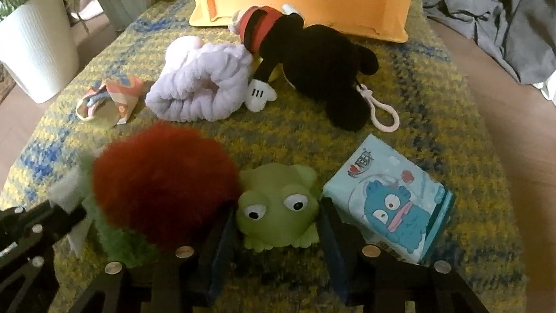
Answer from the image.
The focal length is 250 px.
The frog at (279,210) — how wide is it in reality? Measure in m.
0.037 meters
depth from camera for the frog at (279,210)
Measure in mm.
104 millimeters
